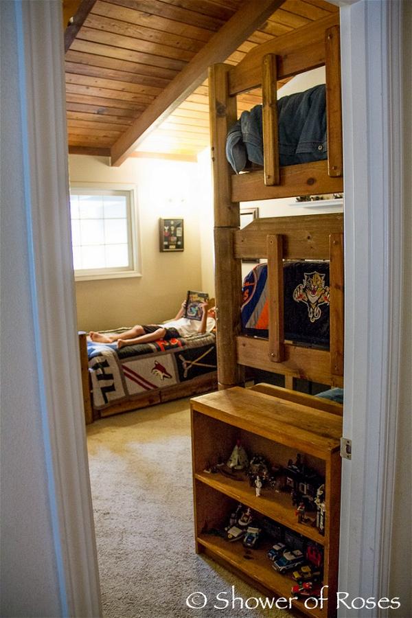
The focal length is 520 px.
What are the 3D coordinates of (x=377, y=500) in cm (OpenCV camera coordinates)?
(48, 54, 147)

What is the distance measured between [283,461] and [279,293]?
2.51 feet

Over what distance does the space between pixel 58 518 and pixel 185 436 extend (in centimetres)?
300

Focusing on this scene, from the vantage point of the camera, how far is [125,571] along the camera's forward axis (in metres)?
2.35

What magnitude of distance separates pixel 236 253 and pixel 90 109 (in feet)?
10.1

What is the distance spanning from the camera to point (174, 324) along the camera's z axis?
5.50 meters

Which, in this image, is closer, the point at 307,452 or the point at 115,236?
the point at 307,452

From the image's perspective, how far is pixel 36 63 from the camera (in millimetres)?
867

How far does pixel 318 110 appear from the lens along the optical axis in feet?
6.01

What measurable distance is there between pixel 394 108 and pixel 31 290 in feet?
3.32

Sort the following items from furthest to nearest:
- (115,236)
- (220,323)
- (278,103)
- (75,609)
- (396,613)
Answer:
(115,236) → (220,323) → (278,103) → (396,613) → (75,609)

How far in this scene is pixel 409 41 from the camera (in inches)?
53.6

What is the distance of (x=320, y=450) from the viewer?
5.78 feet

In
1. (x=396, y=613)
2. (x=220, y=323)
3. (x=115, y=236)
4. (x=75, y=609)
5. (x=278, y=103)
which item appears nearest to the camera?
(x=75, y=609)

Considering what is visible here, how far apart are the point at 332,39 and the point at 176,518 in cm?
233

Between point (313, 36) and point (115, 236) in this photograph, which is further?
point (115, 236)

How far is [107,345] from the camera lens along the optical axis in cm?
463

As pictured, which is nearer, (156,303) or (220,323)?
(220,323)

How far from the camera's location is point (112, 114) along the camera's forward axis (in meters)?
4.88

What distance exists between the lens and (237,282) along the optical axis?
236 centimetres

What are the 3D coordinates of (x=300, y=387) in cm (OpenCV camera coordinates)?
(68, 57, 377)

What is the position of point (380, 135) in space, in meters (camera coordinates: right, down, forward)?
(0.45, -0.44, 1.34)

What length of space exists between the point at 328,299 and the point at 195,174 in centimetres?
469
